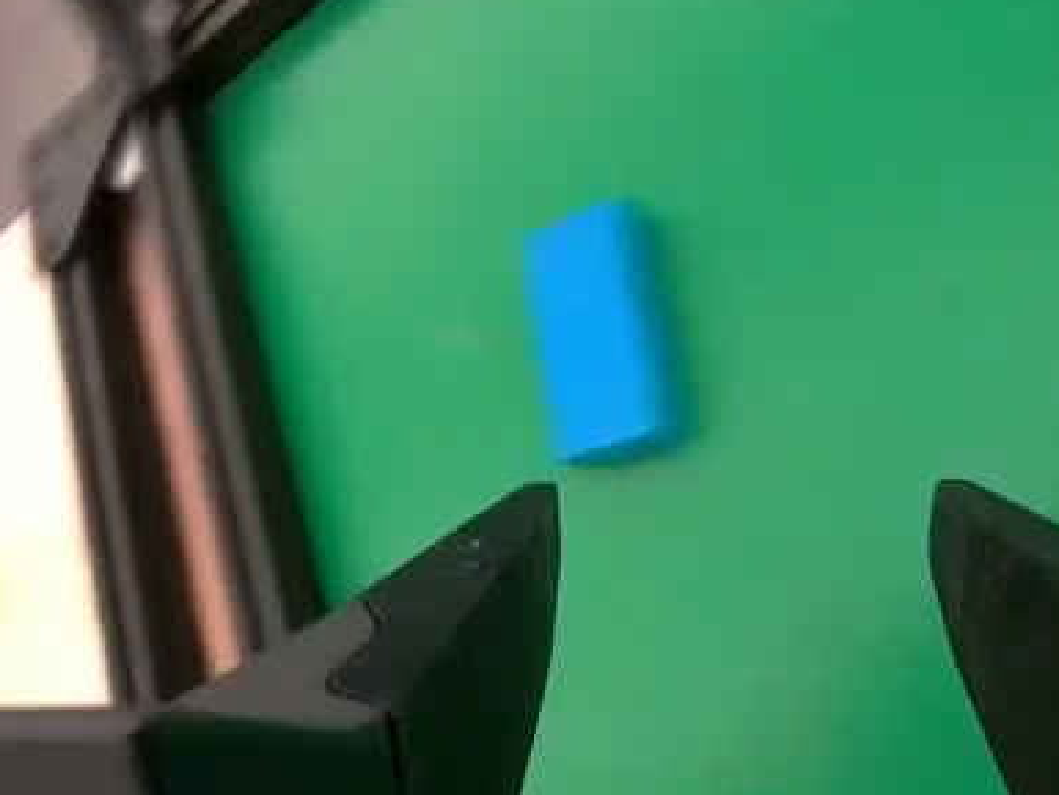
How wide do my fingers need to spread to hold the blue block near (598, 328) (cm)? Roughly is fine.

3cm

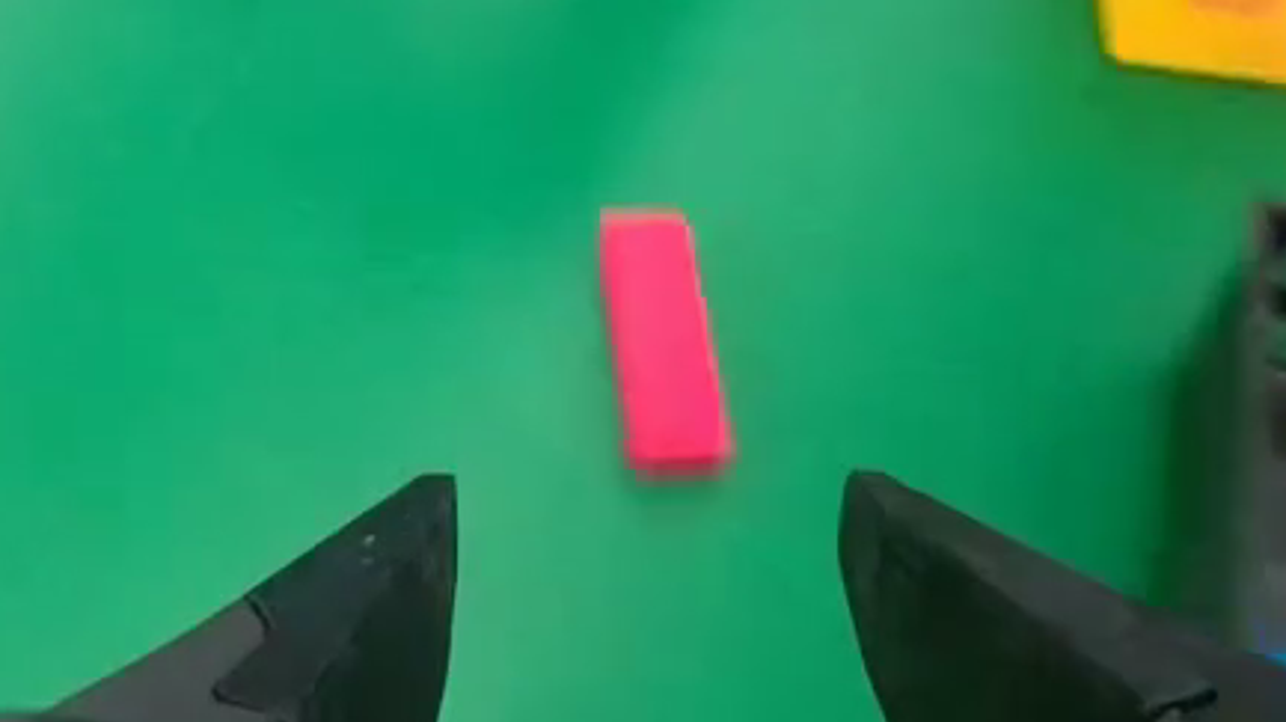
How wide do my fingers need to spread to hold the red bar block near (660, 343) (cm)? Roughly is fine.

3cm

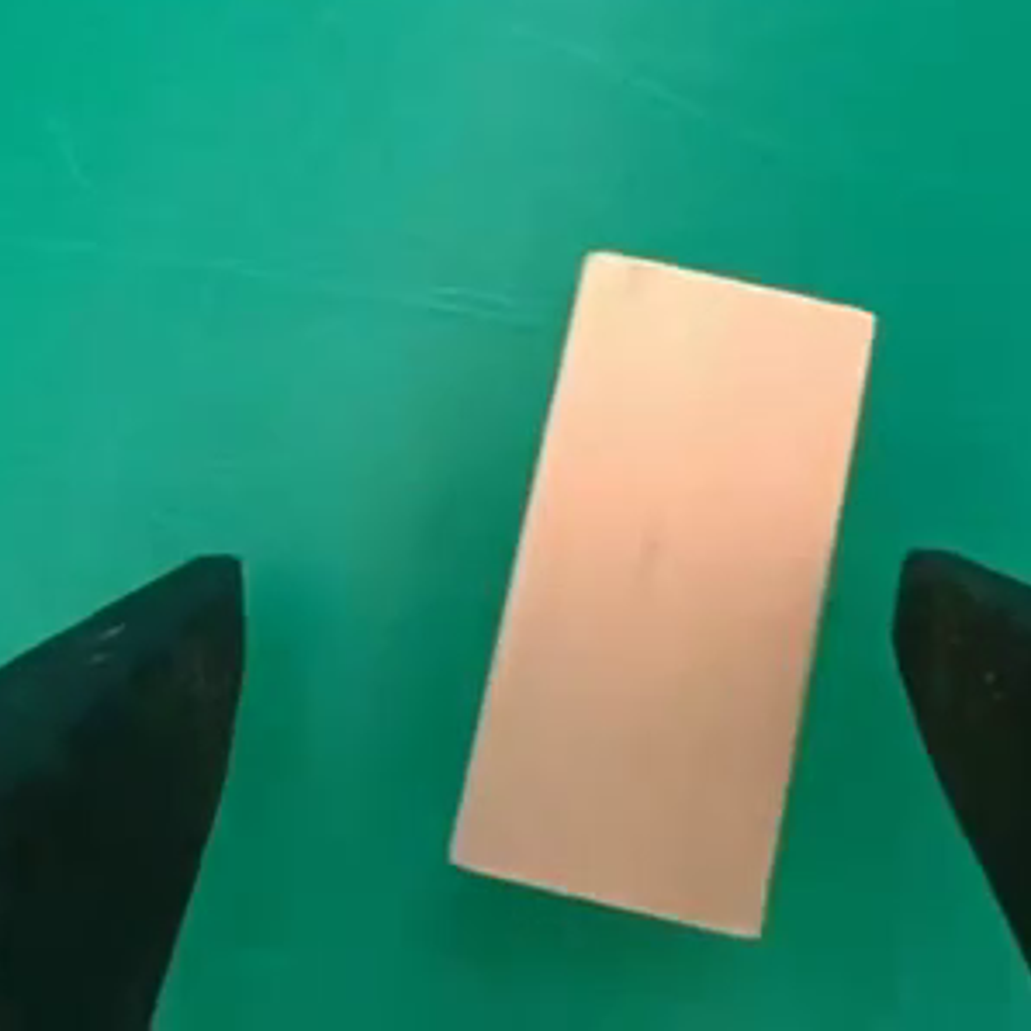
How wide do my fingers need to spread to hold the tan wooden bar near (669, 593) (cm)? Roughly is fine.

3cm

